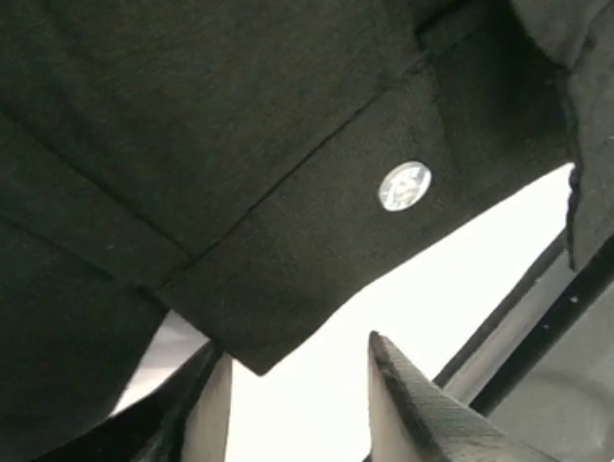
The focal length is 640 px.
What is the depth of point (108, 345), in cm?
12.6
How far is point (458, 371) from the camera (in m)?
0.205
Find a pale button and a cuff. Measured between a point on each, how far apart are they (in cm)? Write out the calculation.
Pale button: at (405, 186), depth ≈ 13.1 cm
Cuff: at (311, 267), depth ≈ 13.3 cm
Offset in the image plane ≈ 2.6 cm
Depth offset = 13.3 − 13.1 = 0.2 cm
Straight-line distance = √(offset in the image plane² + depth offset²) = √(2.6² + 0.2²) = 2.6 cm
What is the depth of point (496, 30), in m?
0.115
